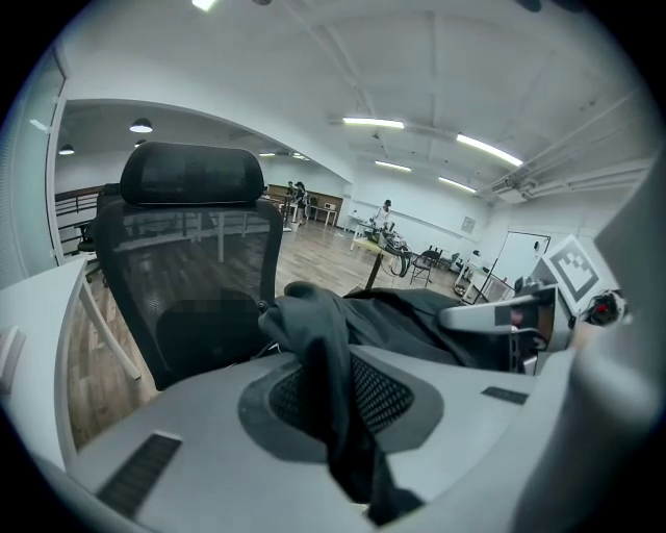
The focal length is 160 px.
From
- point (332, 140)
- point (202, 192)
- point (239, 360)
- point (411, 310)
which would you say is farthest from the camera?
point (332, 140)

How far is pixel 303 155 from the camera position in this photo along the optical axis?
346.8 cm

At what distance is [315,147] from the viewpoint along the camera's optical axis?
356.8cm

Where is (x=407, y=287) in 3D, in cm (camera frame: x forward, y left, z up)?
(269.5, -136.7, -38.3)

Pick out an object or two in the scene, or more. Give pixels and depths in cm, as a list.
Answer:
- bag (330, 375): 8.5 cm

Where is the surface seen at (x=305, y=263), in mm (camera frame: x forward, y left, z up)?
(2542, 446, 50)

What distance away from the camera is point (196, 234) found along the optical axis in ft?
1.01

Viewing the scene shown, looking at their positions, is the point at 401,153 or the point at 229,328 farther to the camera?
the point at 401,153

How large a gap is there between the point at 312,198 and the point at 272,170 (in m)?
1.87

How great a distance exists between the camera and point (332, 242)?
420.7 centimetres

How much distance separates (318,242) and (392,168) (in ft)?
12.98

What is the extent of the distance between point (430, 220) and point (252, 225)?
5.95 meters

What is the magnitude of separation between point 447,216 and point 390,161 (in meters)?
2.73

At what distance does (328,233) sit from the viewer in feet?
16.61

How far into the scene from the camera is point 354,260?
10.792 feet

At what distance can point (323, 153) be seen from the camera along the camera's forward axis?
3856 mm

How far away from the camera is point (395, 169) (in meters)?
4.84

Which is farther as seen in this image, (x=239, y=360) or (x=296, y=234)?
(x=296, y=234)
